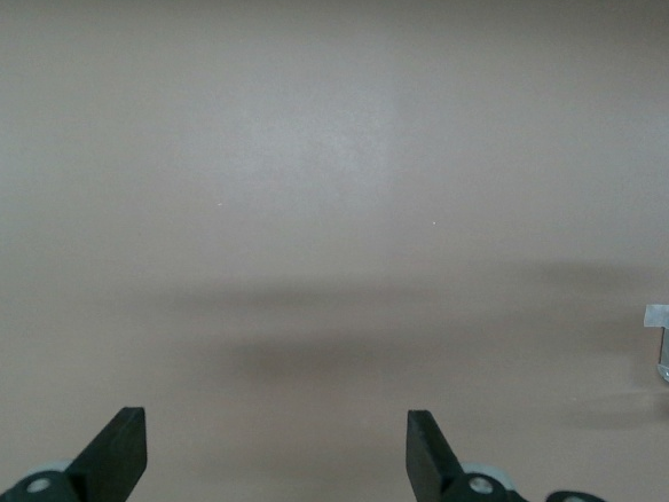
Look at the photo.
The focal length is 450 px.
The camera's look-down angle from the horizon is 83 deg.
